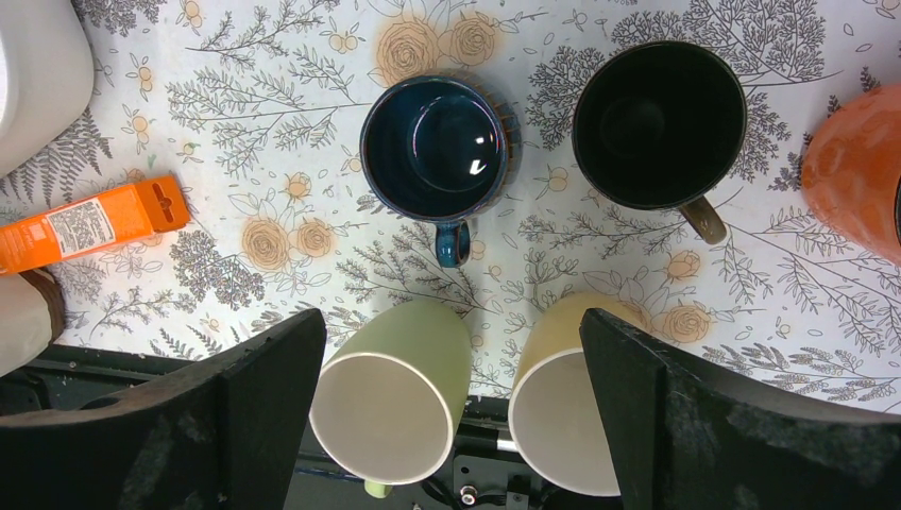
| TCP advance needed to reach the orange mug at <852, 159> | 8.3 centimetres |
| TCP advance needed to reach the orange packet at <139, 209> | 15.2 centimetres |
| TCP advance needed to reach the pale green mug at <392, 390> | 4.3 centimetres |
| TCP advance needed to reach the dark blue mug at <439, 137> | 16.3 centimetres |
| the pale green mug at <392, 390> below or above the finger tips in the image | below |
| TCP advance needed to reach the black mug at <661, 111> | 14.6 centimetres |
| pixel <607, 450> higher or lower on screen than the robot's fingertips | lower |
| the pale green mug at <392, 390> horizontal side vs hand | left |
